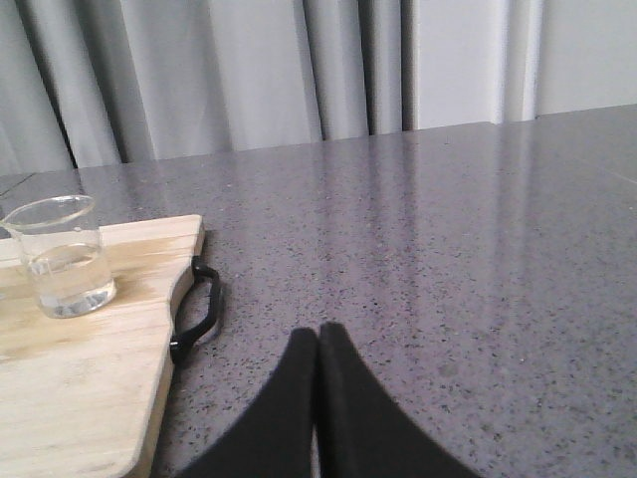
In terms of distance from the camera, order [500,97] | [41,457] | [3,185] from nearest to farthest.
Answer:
[41,457]
[3,185]
[500,97]

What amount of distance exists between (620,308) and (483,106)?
0.528 m

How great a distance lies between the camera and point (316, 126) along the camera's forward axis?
732 millimetres

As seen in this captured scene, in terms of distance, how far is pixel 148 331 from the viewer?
0.268 m

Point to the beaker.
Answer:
(61,255)

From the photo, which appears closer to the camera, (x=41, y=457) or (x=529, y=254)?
(x=41, y=457)

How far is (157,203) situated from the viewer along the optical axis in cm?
53.1

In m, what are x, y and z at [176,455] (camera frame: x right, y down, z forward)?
(-0.062, 0.097, 0.210)

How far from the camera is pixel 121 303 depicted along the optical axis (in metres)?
0.301

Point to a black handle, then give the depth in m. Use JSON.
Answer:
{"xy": [197, 310], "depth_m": 0.318}

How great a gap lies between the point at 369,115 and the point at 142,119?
33.6 centimetres

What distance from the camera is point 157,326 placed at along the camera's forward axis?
27.1cm

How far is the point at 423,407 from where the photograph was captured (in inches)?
8.80

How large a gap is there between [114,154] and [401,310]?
1.867 ft

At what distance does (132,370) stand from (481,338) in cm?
18.0

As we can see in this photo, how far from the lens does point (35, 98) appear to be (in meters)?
0.674

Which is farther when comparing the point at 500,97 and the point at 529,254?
the point at 500,97

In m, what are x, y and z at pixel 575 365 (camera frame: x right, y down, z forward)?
(0.124, 0.067, 0.240)

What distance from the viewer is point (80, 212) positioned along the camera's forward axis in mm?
282
